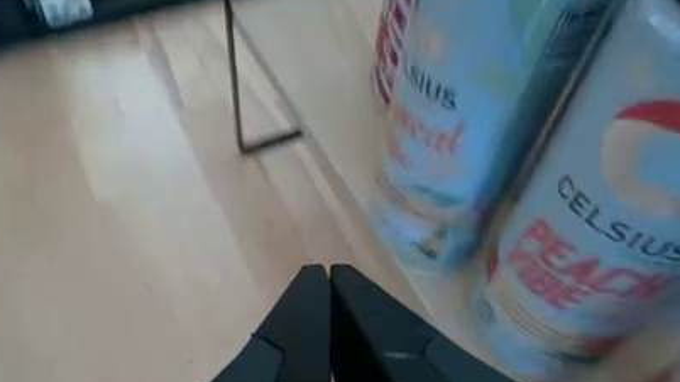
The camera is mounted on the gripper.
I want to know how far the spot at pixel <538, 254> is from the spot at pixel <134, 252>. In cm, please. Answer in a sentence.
A straight line from the spot at pixel <538, 254> to the spot at pixel <134, 252> would be 32.2 cm long.
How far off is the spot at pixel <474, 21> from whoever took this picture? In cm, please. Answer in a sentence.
The spot at pixel <474, 21> has a depth from the camera of 16.0 cm.
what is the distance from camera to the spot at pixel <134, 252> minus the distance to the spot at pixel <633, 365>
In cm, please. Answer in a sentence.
The distance from the camera to the spot at pixel <134, 252> minus the distance to the spot at pixel <633, 365> comes out to 18.8 cm.
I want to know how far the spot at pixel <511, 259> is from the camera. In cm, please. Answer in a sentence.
The range from the camera to the spot at pixel <511, 259> is 19.2 cm.
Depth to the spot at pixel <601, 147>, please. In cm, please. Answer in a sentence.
The z-distance from the camera to the spot at pixel <601, 147> is 14.7 cm.
